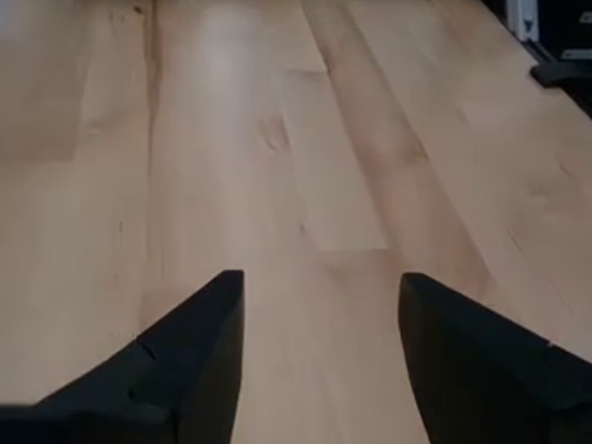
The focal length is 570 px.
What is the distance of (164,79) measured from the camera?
0.419m

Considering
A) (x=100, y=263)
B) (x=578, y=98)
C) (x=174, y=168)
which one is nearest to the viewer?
(x=100, y=263)

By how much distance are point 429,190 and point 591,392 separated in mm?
306

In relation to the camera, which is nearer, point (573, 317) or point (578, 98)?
point (573, 317)

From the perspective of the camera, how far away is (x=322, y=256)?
0.311 m

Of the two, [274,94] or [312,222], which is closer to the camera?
[312,222]

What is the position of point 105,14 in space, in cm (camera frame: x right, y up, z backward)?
(-16.7, 18.1, -48.1)

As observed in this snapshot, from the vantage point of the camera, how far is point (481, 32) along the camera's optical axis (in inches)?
21.08

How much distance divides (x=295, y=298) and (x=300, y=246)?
0.120ft

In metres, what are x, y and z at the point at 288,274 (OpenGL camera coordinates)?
(-0.004, -0.027, -0.300)

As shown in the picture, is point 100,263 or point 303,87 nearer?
point 100,263

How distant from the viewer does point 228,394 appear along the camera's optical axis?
0.089m

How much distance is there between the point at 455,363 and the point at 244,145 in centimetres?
30.5

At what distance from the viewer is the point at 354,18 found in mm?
528

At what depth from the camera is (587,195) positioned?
0.376 metres

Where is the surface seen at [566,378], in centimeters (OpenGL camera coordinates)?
(3.1, -1.8, -6.6)

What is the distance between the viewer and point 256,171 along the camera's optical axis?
355 mm

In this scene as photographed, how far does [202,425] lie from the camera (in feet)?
0.233

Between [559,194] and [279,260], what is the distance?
199mm

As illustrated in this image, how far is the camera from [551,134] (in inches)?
16.63

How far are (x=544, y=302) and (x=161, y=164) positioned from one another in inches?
9.27

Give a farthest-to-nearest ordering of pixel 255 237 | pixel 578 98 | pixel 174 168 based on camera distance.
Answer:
pixel 578 98 > pixel 174 168 > pixel 255 237
